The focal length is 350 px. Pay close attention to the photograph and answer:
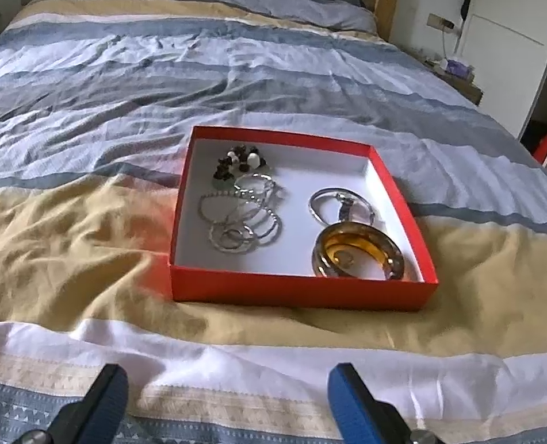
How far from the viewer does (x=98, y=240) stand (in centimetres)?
26.4

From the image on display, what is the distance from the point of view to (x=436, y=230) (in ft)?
1.17

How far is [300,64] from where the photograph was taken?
2.544 feet

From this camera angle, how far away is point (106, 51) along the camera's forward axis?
733 millimetres

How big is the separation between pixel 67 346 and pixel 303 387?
146 millimetres

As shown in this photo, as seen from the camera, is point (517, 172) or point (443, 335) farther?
point (517, 172)

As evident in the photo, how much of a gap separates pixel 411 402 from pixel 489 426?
3.11 inches

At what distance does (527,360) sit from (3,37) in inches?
67.04

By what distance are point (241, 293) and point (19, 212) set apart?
234 mm

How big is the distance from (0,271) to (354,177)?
37.0cm

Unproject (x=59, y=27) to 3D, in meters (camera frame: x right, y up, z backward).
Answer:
(-0.770, 0.792, -1.024)

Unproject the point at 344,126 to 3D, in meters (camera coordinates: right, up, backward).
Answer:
(0.105, 0.141, -0.500)

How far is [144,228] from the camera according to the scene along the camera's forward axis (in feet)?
0.93

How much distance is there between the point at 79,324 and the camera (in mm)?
202

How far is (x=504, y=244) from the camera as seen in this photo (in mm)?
357

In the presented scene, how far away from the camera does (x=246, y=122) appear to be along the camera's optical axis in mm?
477

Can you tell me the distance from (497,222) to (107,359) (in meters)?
0.45

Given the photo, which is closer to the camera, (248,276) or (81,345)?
(81,345)

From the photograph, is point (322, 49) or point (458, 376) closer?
point (458, 376)

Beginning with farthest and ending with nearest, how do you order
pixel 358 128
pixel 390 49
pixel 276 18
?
pixel 276 18
pixel 390 49
pixel 358 128

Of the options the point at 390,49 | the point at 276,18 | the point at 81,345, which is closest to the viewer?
the point at 81,345

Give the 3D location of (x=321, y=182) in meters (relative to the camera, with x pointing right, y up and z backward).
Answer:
(0.054, 0.044, -0.388)

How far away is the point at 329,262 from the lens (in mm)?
270
